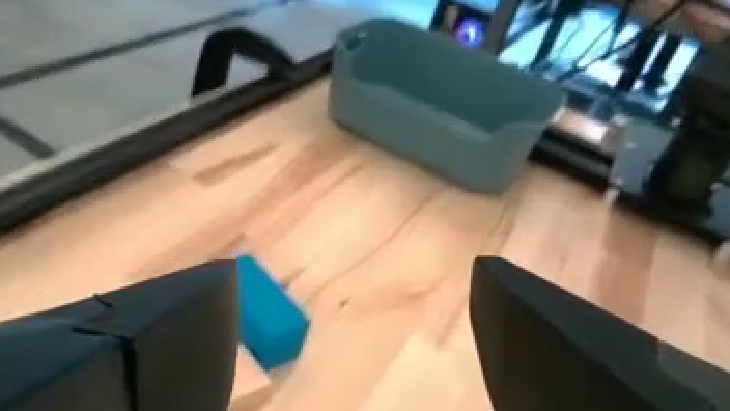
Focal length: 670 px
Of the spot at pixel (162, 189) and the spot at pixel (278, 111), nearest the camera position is the spot at pixel (162, 189).
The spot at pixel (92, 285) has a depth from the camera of 372 mm.
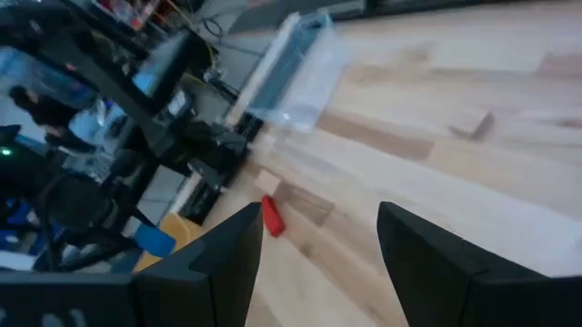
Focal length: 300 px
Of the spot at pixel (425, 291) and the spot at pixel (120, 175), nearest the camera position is the spot at pixel (425, 291).
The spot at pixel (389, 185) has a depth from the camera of 363 mm.
